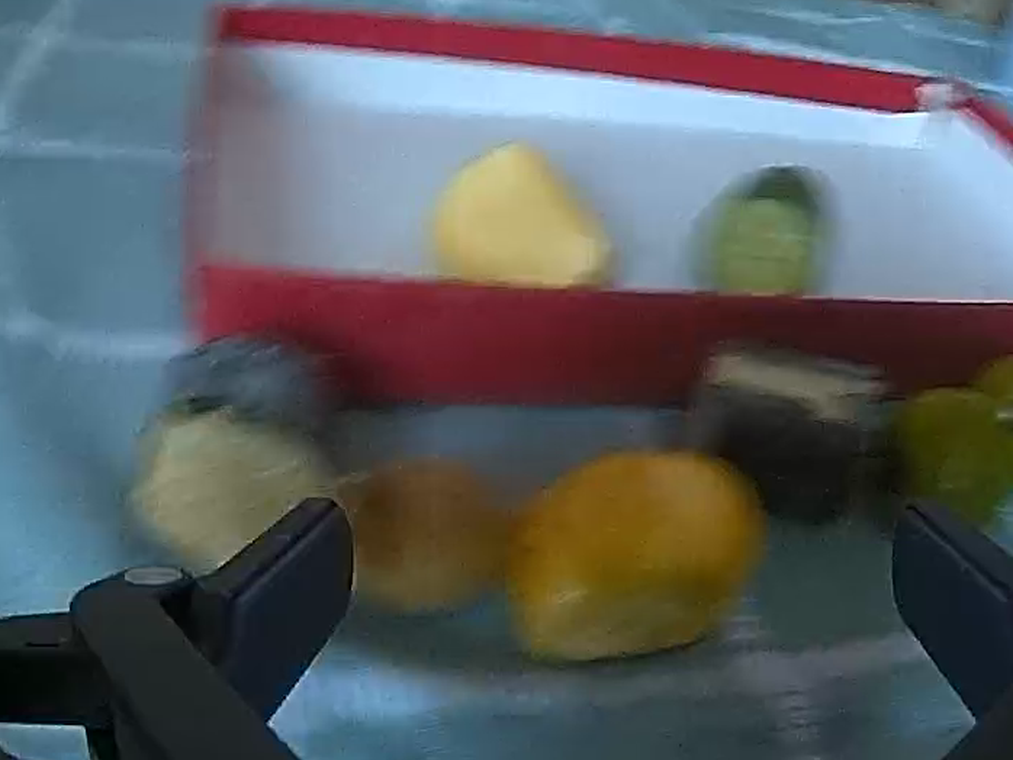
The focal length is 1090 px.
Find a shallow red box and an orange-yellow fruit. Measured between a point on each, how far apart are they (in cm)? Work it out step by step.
Shallow red box: pixel (491, 315), depth ~ 23.1 cm
Orange-yellow fruit: pixel (636, 554), depth ~ 18.2 cm
Offset across the image ~ 4.9 cm
Depth offset = 23.1 - 18.2 = 4.9 cm
Total distance = sqrt(offset across the image**2 + depth offset**2) = sqrt(4.9**2 + 4.9**2) = 6.9 cm
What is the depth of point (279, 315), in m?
0.214
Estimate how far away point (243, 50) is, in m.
0.364
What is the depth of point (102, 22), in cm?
41.6
